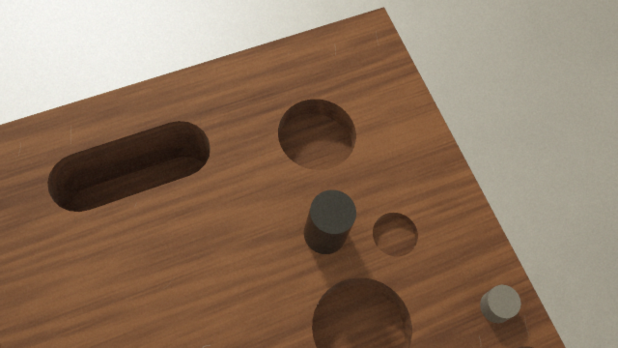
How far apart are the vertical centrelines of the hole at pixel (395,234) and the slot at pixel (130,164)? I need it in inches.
4.4 in
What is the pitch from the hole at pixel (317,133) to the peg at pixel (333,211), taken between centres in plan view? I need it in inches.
1.7 in
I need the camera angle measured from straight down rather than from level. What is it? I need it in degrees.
23°
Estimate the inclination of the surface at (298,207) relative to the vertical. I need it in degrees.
90°
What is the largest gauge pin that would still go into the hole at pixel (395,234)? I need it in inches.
0.7 in
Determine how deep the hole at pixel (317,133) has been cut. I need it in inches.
0.5 in
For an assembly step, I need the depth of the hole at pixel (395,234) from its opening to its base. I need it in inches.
0.2 in
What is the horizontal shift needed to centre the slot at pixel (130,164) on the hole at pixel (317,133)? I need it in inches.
3.1 in
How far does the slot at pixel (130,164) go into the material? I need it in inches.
1.5 in
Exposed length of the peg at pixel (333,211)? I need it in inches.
1.0 in
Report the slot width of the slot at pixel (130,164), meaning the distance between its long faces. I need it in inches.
1.0 in
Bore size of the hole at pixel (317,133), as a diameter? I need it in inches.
1.3 in
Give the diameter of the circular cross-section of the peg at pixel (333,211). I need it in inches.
0.7 in
